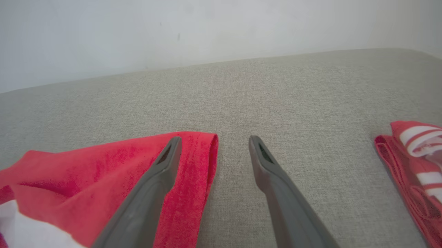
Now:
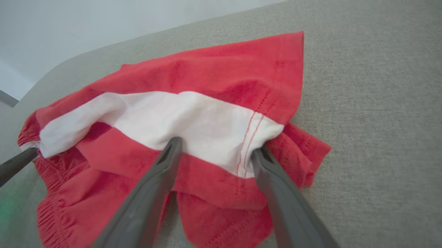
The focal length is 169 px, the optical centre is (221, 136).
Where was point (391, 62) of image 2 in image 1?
[289, 161]
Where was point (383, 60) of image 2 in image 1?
[282, 159]
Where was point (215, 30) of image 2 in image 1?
[147, 94]
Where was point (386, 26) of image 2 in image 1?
[292, 115]
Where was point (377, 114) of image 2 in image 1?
[269, 224]
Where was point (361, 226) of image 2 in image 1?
out of view
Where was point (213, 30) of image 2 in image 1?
[146, 93]
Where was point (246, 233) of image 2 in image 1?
out of view
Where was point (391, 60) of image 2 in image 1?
[289, 159]
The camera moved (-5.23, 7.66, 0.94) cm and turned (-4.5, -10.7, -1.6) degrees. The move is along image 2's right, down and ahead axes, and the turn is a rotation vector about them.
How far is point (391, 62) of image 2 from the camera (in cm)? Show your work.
Same point in image 1: (289, 161)
Lens distortion: too large to triangulate
Depth ~ 13.6 cm
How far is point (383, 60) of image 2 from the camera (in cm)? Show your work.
Same point in image 1: (282, 159)
Lens distortion: too large to triangulate
Depth ~ 13.9 cm
